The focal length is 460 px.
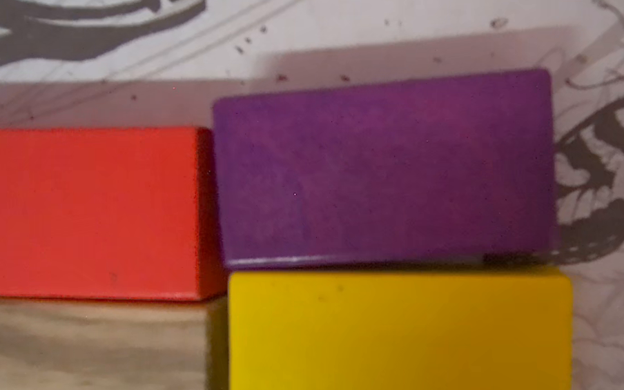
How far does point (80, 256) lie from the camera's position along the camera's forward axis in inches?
3.80

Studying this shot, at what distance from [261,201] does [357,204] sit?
0.056 ft

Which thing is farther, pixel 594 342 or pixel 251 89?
pixel 251 89

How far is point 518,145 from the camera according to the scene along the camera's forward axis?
0.241ft

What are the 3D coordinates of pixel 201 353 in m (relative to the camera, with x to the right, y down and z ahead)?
(-0.019, 0.027, 0.090)

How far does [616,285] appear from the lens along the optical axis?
81 mm

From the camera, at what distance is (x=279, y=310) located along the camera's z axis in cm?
8.5

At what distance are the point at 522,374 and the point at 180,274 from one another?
0.206ft

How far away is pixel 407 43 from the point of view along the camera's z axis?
9.4 centimetres

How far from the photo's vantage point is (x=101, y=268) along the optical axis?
95 mm

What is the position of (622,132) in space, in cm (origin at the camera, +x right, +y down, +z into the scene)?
(6.1, -1.2, 8.1)

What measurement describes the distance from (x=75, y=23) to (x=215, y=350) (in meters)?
0.072

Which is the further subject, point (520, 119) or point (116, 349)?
point (116, 349)

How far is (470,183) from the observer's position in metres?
0.076

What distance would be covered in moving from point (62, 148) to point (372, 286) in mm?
61

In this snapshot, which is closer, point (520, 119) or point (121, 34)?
point (520, 119)

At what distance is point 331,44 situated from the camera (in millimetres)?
98

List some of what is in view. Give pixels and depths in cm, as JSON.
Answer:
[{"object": "yellow block", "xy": [400, 363], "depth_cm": 7.8}, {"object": "purple block", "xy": [384, 168], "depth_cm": 8.0}, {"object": "red block", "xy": [50, 210], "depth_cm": 9.8}, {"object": "plain-wood block", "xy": [65, 384], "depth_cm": 9.8}]
